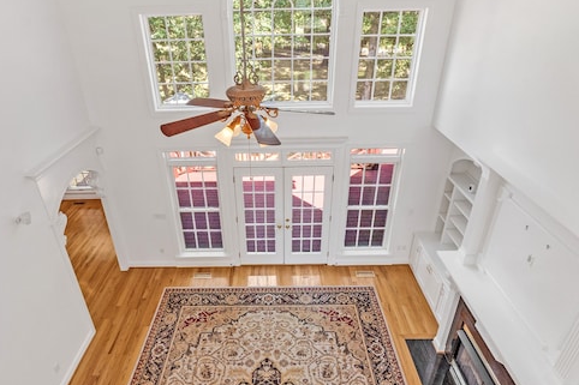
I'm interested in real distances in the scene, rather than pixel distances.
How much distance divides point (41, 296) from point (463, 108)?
5846 mm

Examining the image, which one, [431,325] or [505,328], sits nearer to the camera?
[505,328]

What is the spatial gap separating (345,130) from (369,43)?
1291 mm

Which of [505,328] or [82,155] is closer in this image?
[505,328]

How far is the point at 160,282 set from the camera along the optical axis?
6554 mm

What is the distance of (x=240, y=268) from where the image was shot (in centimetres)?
695

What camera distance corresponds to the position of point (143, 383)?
15.6ft

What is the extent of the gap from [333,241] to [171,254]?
3077mm

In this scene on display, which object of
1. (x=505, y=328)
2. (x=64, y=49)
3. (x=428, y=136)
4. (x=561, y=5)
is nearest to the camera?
(x=561, y=5)

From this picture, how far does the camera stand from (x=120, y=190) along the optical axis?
616cm

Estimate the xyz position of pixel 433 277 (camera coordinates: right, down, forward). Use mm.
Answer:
(2309, 1385, 5984)

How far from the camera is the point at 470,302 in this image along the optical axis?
4.24 metres

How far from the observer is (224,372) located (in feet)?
16.2

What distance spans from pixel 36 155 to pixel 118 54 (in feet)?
6.34

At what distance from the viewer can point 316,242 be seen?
22.8 ft

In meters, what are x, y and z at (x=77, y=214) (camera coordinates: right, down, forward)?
(-5.23, 0.54, 8.72)

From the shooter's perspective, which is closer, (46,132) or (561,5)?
(561,5)

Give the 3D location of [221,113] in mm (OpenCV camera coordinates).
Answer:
(-541, -624, 2881)

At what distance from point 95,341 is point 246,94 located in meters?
4.79

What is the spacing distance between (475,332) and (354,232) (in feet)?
9.19

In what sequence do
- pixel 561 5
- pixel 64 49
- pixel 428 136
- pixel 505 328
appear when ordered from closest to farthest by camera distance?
pixel 561 5 → pixel 505 328 → pixel 64 49 → pixel 428 136

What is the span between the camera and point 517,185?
3.72 metres

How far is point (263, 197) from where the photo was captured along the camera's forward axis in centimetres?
648
